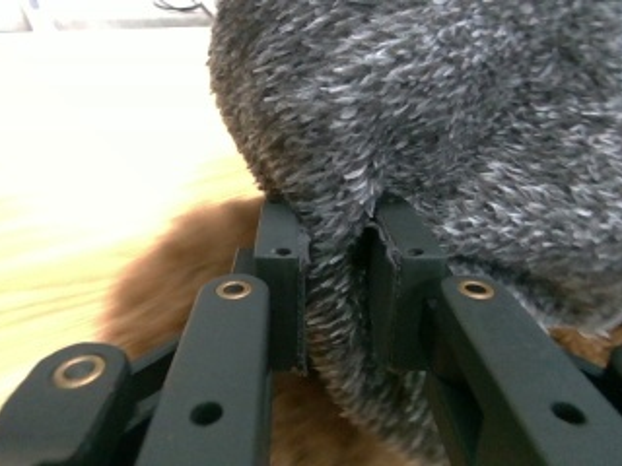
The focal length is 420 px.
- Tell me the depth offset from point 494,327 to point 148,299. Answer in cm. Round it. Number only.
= 16
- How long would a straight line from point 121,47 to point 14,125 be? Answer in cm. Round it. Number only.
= 15
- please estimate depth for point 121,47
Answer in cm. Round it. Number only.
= 39
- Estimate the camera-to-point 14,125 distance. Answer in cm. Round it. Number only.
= 29
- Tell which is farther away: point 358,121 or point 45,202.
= point 45,202
